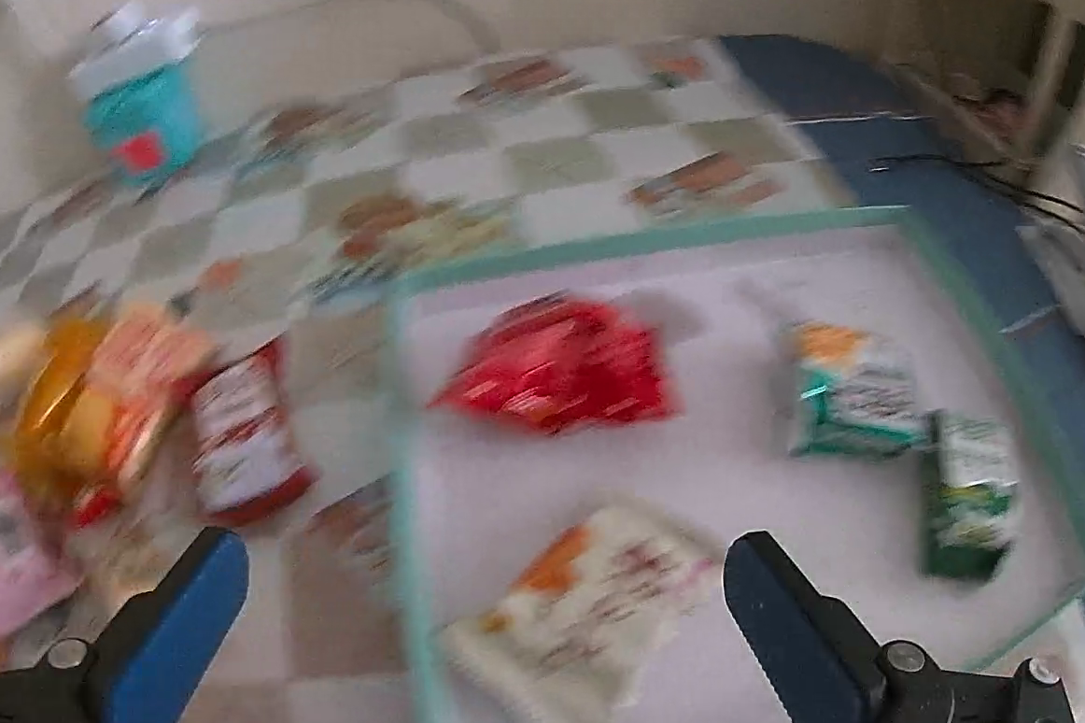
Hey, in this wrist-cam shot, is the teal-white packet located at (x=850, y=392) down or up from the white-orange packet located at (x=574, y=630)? Up
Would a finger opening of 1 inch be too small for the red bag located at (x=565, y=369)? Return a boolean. True
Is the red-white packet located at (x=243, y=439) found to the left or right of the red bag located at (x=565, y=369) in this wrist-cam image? Left
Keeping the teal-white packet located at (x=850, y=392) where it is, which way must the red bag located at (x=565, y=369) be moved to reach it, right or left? Right
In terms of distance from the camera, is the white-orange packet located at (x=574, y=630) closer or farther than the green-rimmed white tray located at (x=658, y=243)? Closer
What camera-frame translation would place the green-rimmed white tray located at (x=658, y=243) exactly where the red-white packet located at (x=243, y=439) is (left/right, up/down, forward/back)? Left: 7 inches / down: 4 inches / back: 2 inches
